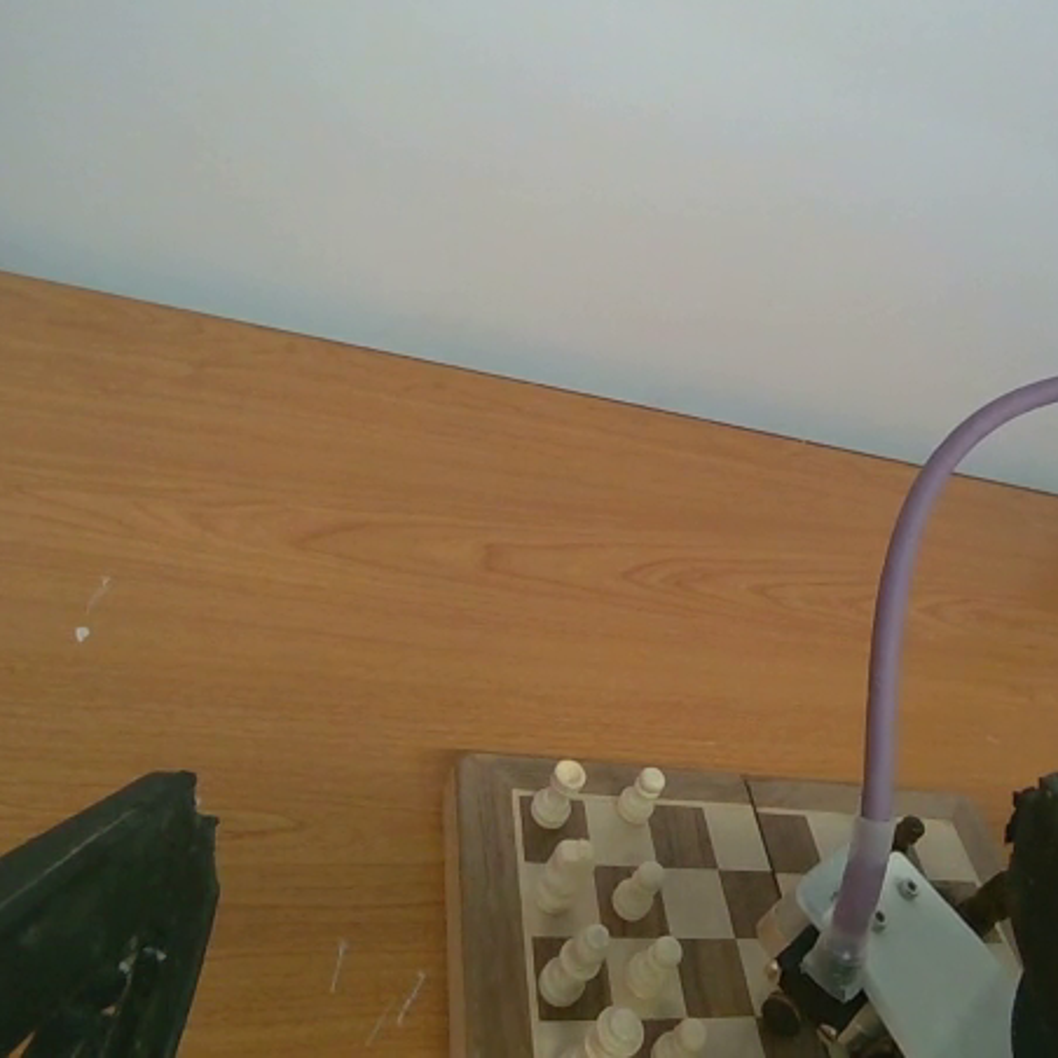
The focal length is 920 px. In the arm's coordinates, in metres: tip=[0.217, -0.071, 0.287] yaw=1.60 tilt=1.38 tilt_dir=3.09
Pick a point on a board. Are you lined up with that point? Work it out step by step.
Board: pixel (736, 836)
Going straight down, the gripper lands: below the image
Gap right in the image ≈ 0.158 m
Gap up in the image ≈ 0.189 m
Image right, in the arm's axes = (cos(yaw), sin(yaw)) = (cos(1.60), sin(1.60)) = (-0.029, 1.000)
Image up, in the arm's axes = (-sin(yaw), cos(yaw)) = (-1.000, -0.029)
Move = gap right · image right + gap up · image up = 0.158 · (-0.029, 1.000) + 0.189 · (-1.000, -0.029) = (-0.194, 0.153) m
Goal = tip + move = (0.217, -0.071) + (-0.194, 0.153) = (0.023, 0.082) m
Distance to move = √((-0.194)² + 0.153²) = 0.247 m
Lined up (within 0.02 m)? 0.247 ≥ 0.02, so no
